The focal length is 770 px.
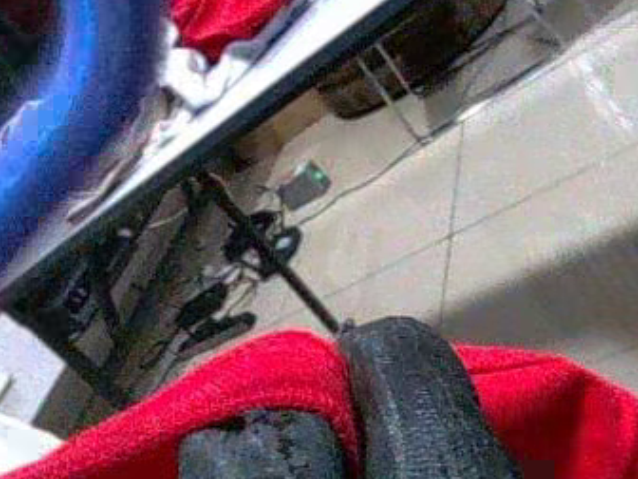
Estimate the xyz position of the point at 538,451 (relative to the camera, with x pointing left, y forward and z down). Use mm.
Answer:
(-29, 102, 29)

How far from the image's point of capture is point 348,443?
7.3 cm

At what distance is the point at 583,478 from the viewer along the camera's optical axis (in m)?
0.099

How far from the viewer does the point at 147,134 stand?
93.9 cm

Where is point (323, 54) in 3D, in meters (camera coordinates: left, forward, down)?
(-0.003, 0.724, -0.170)

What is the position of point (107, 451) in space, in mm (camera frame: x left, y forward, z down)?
(25, 88, 25)

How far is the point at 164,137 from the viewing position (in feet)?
3.048

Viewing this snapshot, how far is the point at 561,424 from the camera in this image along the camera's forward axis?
10.2 centimetres

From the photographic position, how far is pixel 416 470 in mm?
66

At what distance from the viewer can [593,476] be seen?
99 millimetres

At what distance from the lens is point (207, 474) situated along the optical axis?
0.067m

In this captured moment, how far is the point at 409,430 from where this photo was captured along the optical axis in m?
0.070
